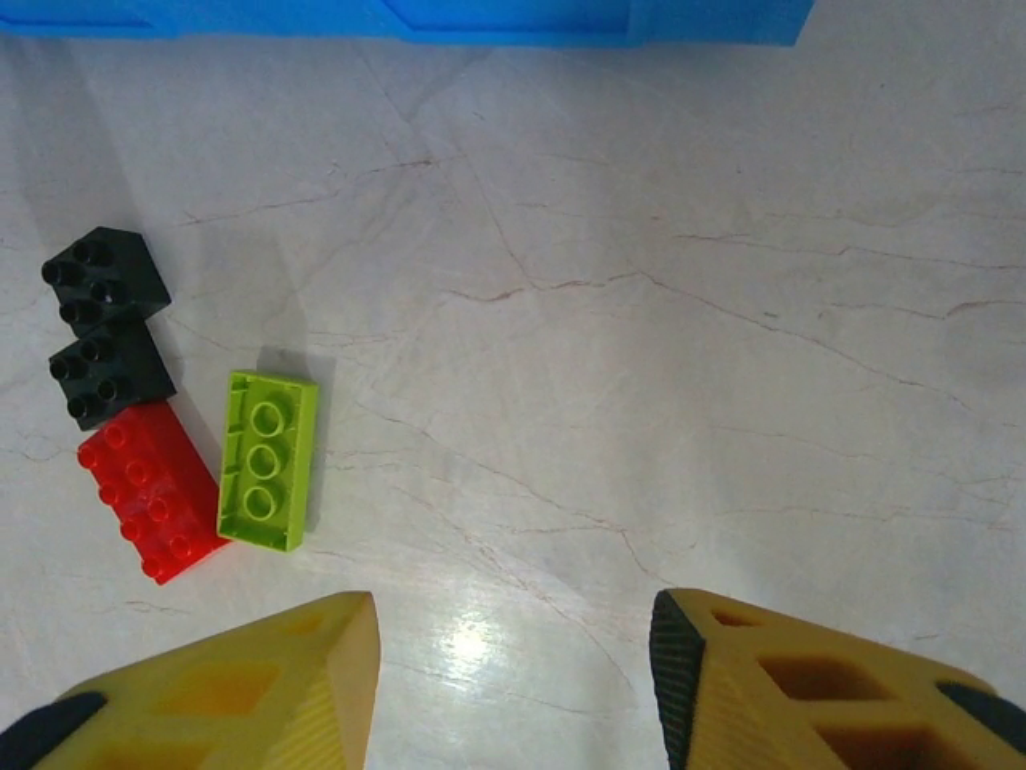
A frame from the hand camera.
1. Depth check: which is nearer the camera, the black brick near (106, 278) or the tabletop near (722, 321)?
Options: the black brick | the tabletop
the tabletop
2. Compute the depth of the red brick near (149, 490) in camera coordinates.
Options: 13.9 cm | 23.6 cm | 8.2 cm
23.6 cm
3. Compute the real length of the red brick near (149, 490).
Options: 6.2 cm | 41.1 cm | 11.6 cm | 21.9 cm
6.2 cm
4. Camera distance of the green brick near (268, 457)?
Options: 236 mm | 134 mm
236 mm
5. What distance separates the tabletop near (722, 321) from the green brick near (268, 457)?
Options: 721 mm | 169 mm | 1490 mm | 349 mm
169 mm
